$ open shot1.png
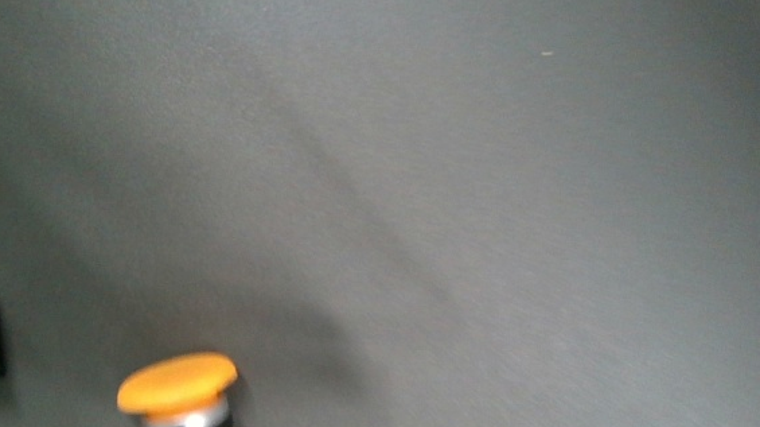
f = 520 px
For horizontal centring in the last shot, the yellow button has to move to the right.
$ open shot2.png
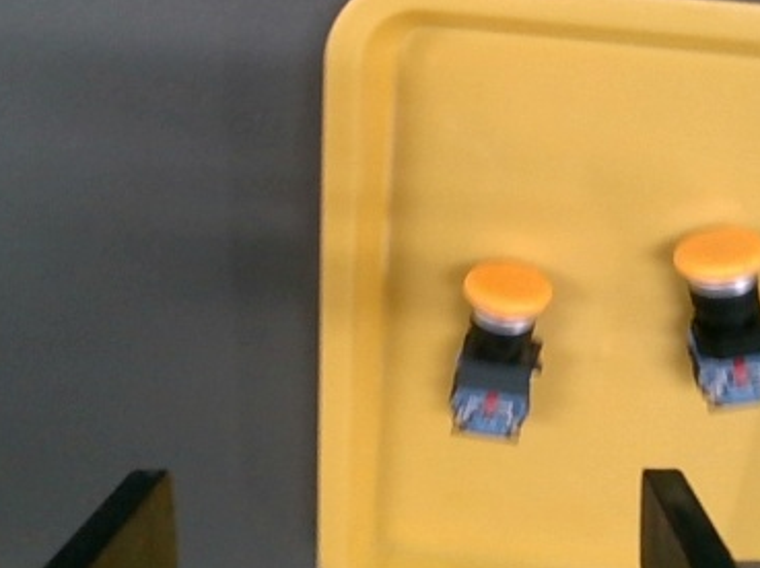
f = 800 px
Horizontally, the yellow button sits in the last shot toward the right.
